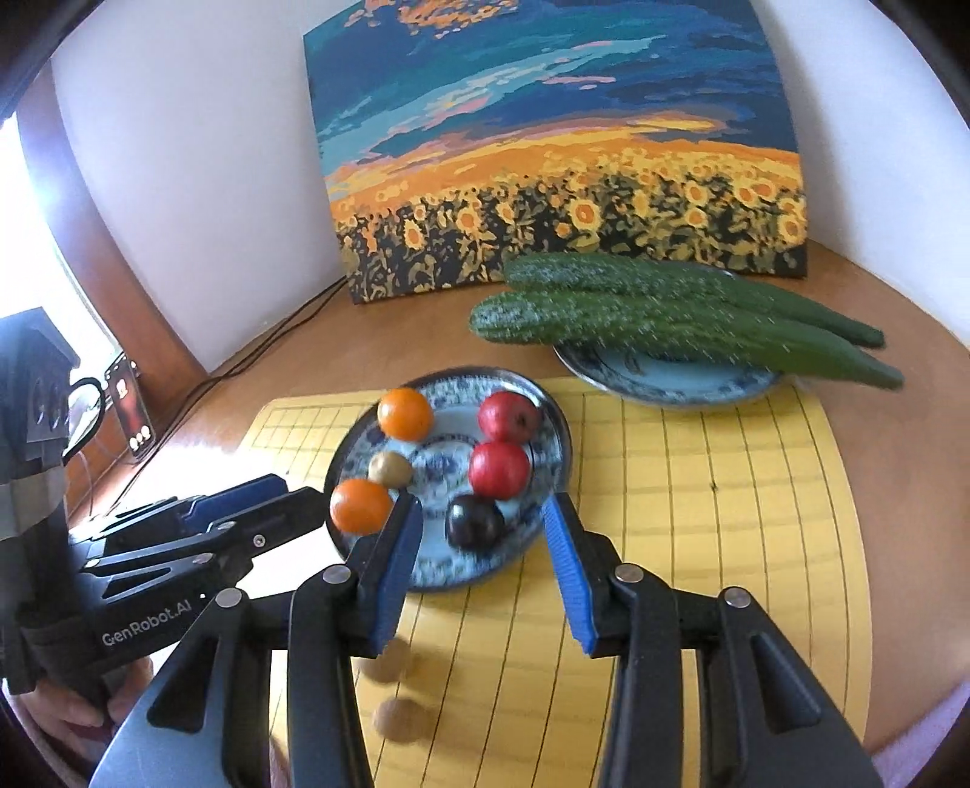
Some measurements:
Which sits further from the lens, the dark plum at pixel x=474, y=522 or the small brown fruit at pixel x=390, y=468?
The small brown fruit
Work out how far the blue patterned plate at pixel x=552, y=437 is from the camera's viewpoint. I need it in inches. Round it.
8 in
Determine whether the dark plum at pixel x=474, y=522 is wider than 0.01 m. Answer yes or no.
Yes
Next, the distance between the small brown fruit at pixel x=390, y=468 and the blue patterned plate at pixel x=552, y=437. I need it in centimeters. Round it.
9 cm
